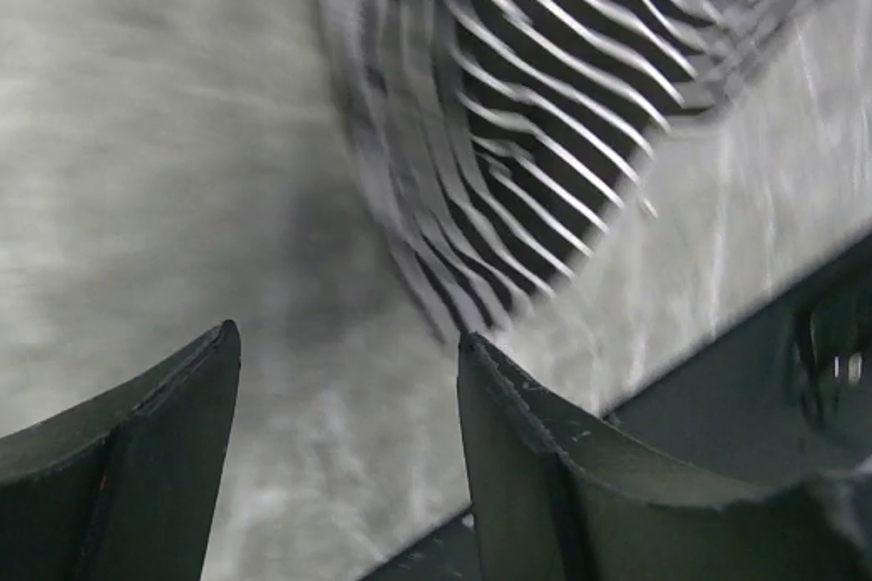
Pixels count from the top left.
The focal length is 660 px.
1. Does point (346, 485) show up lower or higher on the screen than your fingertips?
In the picture, point (346, 485) appears lower than the fingertips.
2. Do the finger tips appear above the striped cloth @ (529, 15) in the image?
No.
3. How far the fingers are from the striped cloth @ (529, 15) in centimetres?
Right now, the striped cloth is 15.4 cm from the gripper tips.
